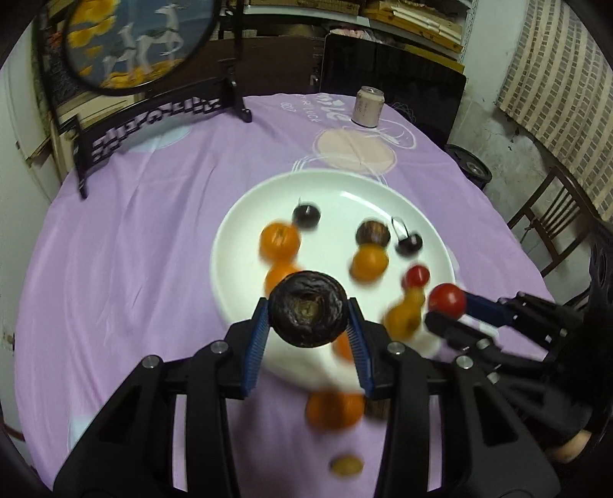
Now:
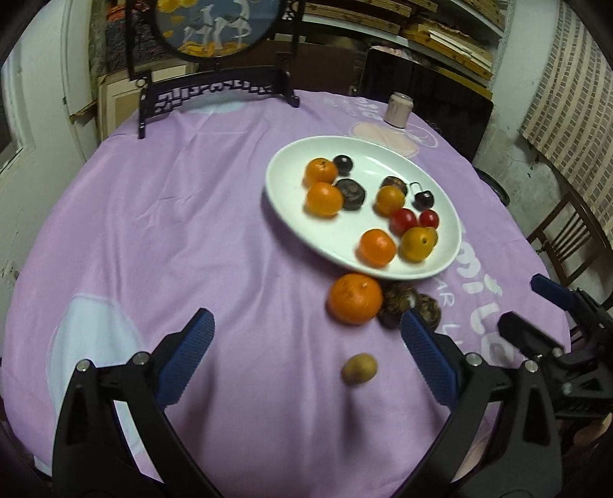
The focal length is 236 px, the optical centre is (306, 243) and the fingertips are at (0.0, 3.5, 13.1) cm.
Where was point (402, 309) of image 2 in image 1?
[385, 415]
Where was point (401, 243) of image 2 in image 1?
[385, 322]
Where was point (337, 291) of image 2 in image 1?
[314, 409]
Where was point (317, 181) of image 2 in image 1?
[277, 258]
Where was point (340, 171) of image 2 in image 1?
[305, 226]
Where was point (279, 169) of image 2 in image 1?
[229, 245]
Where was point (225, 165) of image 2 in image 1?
[169, 236]
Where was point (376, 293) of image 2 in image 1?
[357, 404]
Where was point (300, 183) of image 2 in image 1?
[256, 254]
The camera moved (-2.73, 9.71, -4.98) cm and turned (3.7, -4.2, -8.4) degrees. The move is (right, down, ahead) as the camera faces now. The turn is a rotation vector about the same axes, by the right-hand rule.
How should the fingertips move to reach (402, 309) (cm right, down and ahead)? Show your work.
Match in image 1: (385, 415)
Lens distortion: too large to triangulate
Estimated depth ~ 17.8 cm
Right of the camera ~ 7.9 cm
Down from the camera ~ 5.4 cm
Offset = (right, down, depth) - fingertips = (7.9, 5.4, 17.8) - (0.0, 3.5, 13.1) = (7.9, 1.9, 4.7) cm
Between the fingers? no
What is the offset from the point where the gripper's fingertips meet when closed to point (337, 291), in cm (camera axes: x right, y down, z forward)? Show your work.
Match in image 1: (314, 409)
Lens distortion: too large to triangulate
Estimated depth ~ 18.6 cm
Right of the camera = (x - centre x) * depth / focal length = (337 - 306) * 18.6 / 236 = 2.4 cm
Down from the camera = (y - centre y) * depth / focal length = (291 - 243) * 18.6 / 236 = 3.8 cm
Offset = (right, down, depth) - fingertips = (2.4, 3.8, 18.6) - (0.0, 3.5, 13.1) = (2.4, 0.3, 5.5) cm
Between the fingers? no
